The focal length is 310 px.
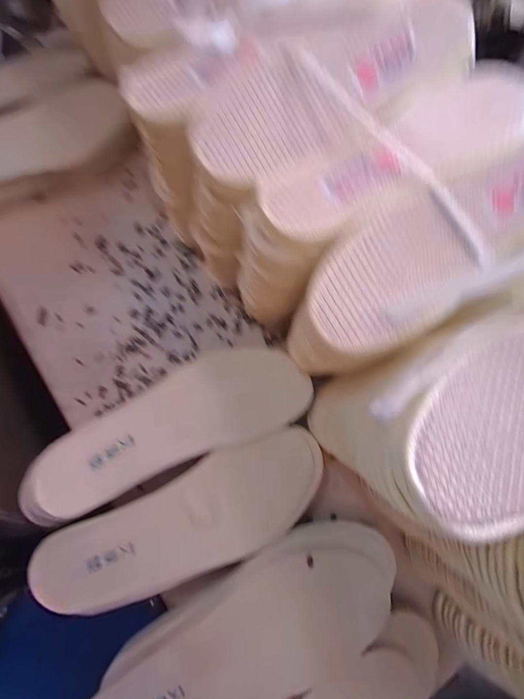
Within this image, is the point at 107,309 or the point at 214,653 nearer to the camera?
the point at 214,653

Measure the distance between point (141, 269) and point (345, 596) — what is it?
0.382 meters

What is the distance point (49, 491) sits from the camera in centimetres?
26.6

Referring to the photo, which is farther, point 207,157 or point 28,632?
point 28,632

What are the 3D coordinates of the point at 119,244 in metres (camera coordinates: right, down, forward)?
(-0.170, -0.126, 0.375)

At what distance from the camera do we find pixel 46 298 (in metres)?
0.352

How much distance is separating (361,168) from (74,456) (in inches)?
12.50

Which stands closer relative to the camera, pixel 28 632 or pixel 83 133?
pixel 28 632

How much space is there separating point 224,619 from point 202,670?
0.128 ft

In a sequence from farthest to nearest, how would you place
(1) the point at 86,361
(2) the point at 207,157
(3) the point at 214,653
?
(1) the point at 86,361 > (3) the point at 214,653 > (2) the point at 207,157

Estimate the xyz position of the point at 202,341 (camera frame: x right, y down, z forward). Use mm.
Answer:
(-67, -9, 352)

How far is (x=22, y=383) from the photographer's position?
0.437m

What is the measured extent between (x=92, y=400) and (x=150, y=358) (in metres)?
0.073

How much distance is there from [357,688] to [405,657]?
1.79 inches

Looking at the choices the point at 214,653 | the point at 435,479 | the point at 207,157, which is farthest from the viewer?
the point at 214,653

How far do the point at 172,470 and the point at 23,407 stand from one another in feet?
0.977

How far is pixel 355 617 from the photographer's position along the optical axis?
25.6cm

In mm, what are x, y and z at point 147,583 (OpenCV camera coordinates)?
(-95, 194, 261)

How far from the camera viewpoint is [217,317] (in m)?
0.358

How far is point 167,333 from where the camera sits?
0.353 metres

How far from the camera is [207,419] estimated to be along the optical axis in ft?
0.961

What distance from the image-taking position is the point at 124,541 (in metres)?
0.269

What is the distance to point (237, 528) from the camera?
0.277 meters
